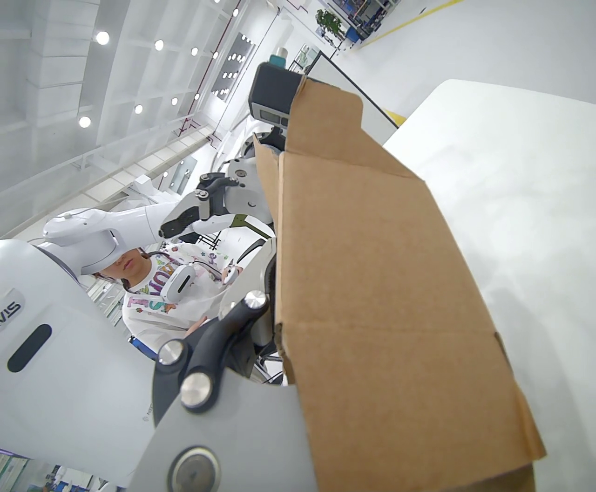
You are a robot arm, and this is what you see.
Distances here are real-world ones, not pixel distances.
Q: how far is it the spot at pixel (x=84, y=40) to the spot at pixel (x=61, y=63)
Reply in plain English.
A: About 0.56 m.
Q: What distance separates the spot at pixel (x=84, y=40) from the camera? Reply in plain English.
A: Somewhere near 3.38 m.
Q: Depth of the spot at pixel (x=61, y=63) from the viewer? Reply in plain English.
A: Estimated at 3.29 m.
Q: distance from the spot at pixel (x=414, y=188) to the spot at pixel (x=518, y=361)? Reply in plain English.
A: Around 0.20 m.
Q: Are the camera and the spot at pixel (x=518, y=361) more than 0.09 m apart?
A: Yes.
